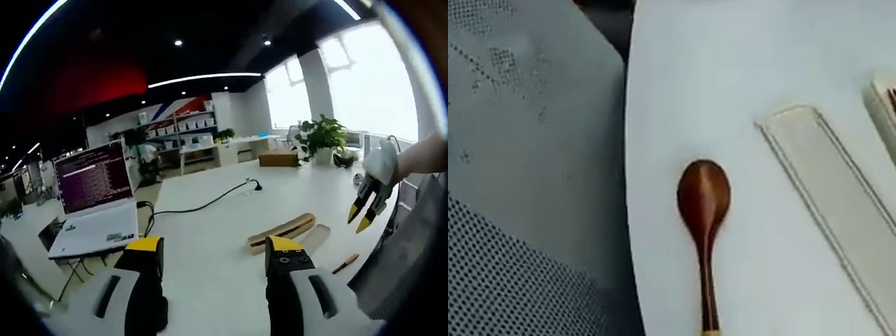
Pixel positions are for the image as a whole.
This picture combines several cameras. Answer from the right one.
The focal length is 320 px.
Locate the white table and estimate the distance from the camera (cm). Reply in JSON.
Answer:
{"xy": [739, 47], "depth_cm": 34.4}

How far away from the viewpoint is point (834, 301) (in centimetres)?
18.6

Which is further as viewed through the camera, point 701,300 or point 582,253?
point 582,253

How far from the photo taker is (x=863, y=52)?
12.40 inches

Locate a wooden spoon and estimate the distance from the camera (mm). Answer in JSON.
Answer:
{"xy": [706, 203], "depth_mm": 233}

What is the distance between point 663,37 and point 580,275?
0.929 ft

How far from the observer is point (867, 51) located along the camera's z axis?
31.6cm

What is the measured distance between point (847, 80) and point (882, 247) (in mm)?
183

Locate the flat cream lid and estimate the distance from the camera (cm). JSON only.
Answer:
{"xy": [855, 230], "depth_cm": 20.9}

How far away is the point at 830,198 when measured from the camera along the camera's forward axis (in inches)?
8.93

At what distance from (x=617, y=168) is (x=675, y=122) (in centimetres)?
6.9

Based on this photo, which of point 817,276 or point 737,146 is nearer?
point 817,276

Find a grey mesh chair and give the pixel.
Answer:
[449,230]

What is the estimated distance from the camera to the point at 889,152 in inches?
9.35

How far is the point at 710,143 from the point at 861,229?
142 mm

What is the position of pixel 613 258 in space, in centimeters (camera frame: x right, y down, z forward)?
(-5.1, 7.0, 25.4)

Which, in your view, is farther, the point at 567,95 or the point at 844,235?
the point at 567,95

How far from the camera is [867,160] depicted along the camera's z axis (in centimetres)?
23.8

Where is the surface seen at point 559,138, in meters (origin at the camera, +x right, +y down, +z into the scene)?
(-0.089, -0.024, 0.243)

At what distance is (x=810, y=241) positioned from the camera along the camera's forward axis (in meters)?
0.21

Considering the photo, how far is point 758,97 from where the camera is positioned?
0.30m
